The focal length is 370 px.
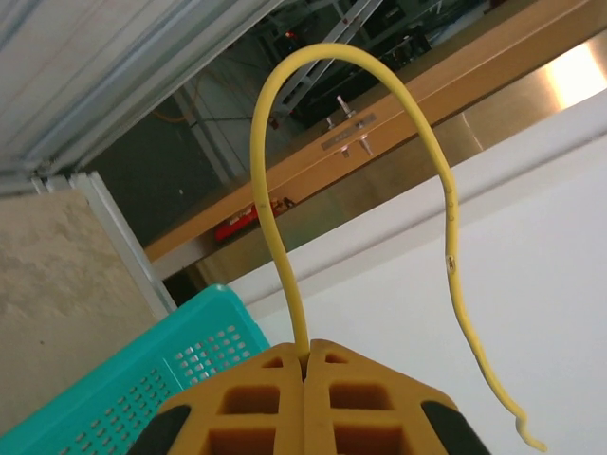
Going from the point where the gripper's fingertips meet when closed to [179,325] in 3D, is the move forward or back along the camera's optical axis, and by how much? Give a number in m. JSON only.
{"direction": "forward", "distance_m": 0.215}

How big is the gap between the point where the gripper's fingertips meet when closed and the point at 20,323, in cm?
31.9

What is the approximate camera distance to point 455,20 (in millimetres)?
3652

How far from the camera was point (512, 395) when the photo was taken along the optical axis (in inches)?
16.44

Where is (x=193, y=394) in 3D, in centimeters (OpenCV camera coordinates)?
(-2.0, 3.1, 6.7)

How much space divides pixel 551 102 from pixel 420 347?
0.975 ft

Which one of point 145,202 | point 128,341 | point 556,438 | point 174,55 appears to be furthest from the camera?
point 145,202

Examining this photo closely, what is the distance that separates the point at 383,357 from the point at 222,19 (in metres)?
0.415

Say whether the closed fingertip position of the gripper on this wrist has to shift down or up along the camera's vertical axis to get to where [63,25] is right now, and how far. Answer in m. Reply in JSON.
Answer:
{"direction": "up", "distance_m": 0.187}

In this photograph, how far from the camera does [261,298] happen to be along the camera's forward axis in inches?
19.80

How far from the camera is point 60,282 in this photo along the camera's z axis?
351 mm

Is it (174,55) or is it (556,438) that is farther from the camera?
(556,438)

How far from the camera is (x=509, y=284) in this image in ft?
1.307

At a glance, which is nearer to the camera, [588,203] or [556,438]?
[588,203]

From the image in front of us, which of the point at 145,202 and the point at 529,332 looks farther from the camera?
the point at 145,202

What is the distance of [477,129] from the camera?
377mm

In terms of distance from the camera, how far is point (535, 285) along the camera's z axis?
0.390 meters

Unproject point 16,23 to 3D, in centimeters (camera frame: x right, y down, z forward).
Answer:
(-19.9, -14.2, 25.7)

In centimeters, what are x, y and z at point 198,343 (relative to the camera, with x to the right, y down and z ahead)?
(-10.9, 12.8, 39.8)

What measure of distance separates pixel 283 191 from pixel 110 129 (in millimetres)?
821

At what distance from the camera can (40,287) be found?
1.093ft

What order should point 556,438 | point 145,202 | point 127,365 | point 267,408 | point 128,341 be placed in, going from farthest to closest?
point 145,202 → point 556,438 → point 128,341 → point 127,365 → point 267,408

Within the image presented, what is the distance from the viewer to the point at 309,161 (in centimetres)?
114.2

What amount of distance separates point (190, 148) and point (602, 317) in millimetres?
1985

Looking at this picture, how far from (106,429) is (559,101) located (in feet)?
1.690

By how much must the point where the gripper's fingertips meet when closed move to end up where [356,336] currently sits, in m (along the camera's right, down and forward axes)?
(0.071, 0.106, 0.375)

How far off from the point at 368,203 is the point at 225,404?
37.6 centimetres
